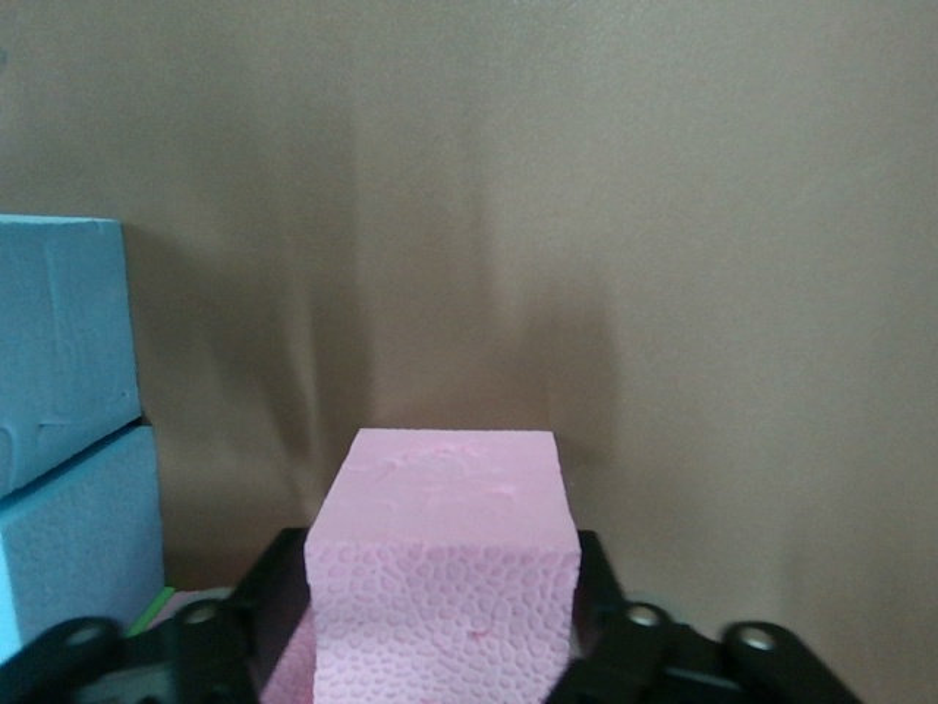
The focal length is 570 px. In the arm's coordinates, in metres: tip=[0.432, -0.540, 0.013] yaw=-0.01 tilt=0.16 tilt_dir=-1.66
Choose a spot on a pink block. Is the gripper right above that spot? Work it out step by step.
Pink block: pixel (444, 549)
Where the gripper would land: (438, 573)
Offset right in the image ≈ 0.006 m
Offset up in the image ≈ 0.032 m
Image right, in the arm's axes = (cos(yaw), sin(yaw)) = (cos(-0.01), sin(-0.01)) = (1.000, -0.010)
Image up, in the arm's axes = (-sin(yaw), cos(yaw)) = (0.010, 1.000)
Move = offset right × image right + offset up × image up = 0.006 × (1.000, -0.010) + 0.032 × (0.010, 1.000) = (0.006, 0.032) m
New position = tip + move = (0.432, -0.540) + (0.006, 0.032) = (0.438, -0.508) m
Length of the move = √(0.006² + 0.032²) = 0.033 m
Lined up (within 0.02 m)? 0.033 ≥ 0.02, so no
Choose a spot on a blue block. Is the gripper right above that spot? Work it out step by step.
Blue block: pixel (69, 395)
Where the gripper would land: (438, 573)
Offset right in the image ≈ -0.093 m
Offset up in the image ≈ 0.057 m
Image right, in the arm's axes = (cos(yaw), sin(yaw)) = (cos(-0.01), sin(-0.01)) = (1.000, -0.010)
Image up, in the arm's axes = (-sin(yaw), cos(yaw)) = (0.010, 1.000)
Move = offset right × image right + offset up × image up = -0.093 × (1.000, -0.010) + 0.057 × (0.010, 1.000) = (-0.092, 0.058) m
New position = tip + move = (0.432, -0.540) + (-0.092, 0.058) = (0.340, -0.482) m
Length of the move = √((-0.092)² + 0.058²) = 0.109 m
Lined up (within 0.02 m)? 0.109 ≥ 0.02, so no
